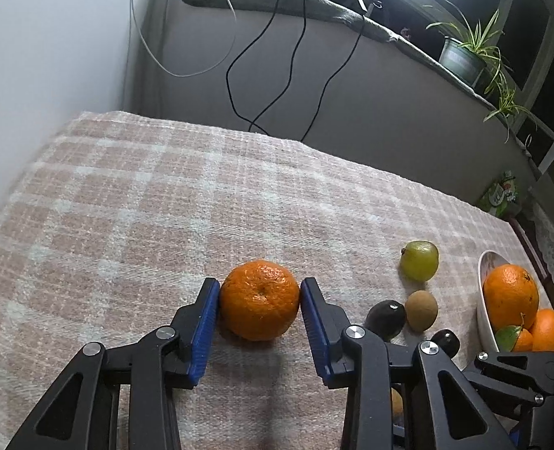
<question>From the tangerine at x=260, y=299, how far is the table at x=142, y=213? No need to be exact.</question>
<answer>about 95mm</answer>
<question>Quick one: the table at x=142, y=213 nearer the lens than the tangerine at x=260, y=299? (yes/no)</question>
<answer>no</answer>
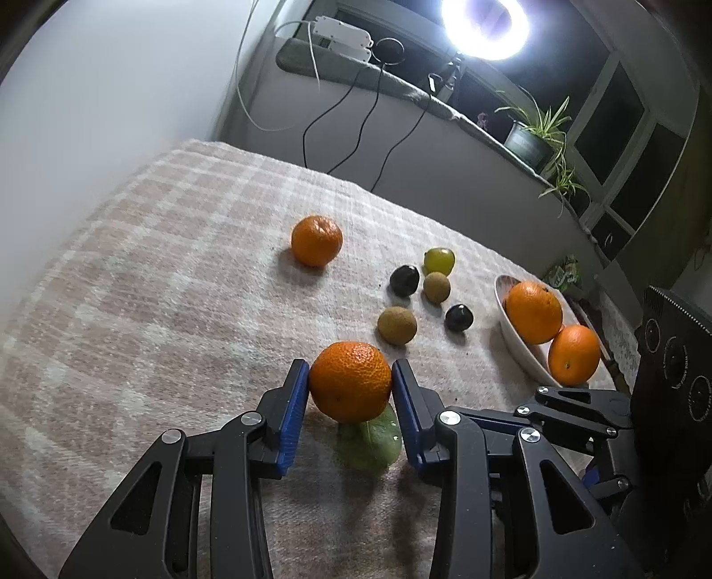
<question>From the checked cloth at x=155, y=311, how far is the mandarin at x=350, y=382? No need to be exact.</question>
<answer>about 111mm</answer>
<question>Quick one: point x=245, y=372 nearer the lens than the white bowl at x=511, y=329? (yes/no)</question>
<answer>yes</answer>
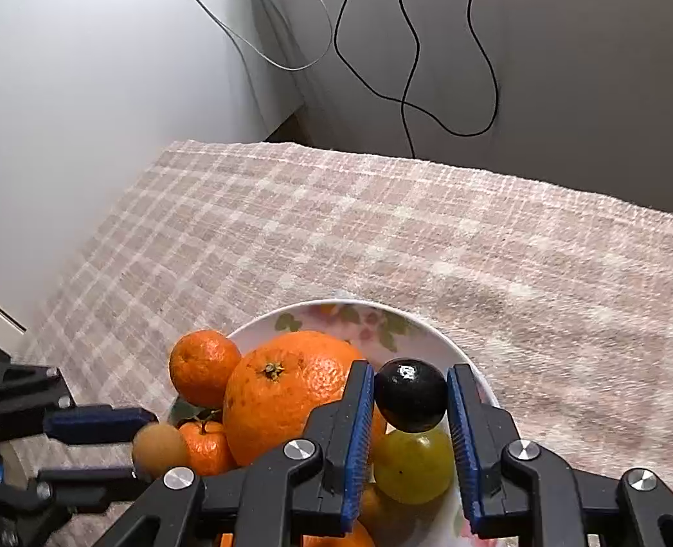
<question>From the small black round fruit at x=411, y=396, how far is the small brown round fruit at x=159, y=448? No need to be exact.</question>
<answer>about 102mm</answer>
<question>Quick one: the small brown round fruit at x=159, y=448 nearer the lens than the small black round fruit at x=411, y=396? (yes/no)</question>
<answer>no</answer>
